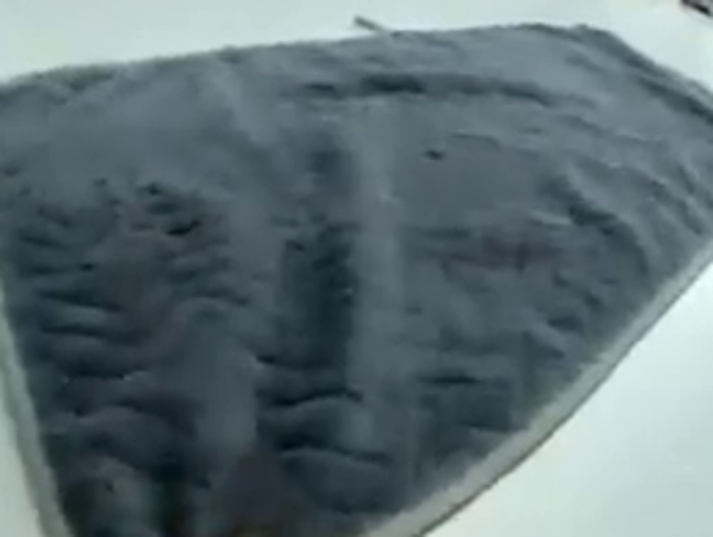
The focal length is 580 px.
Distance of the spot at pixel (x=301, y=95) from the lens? 32.3 cm
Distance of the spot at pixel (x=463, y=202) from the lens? 24.8 cm
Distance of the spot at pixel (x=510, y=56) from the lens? 46.0 cm
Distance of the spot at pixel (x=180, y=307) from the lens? 17.5 cm
